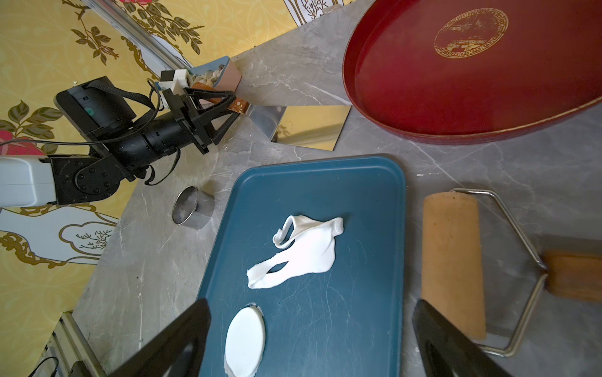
Q: Is the gripper going to be short of the wooden roller at (x=451, y=262) even after moving 10 cm in the direction it points? Write 1 for yes and 0 for no.
A: 0
Q: What distance lies between the ragged dough scrap at (x=303, y=251) and the tips of the gripper? Use a full sentence.
A: Right now, the ragged dough scrap at (x=303, y=251) is 15.1 cm from the gripper tips.
Q: On which side, left or right, of the fingers is the wooden roller at (x=451, y=262)? Use a full sentence.
A: To grasp the wooden roller at (x=451, y=262), the jaws have to slide right.
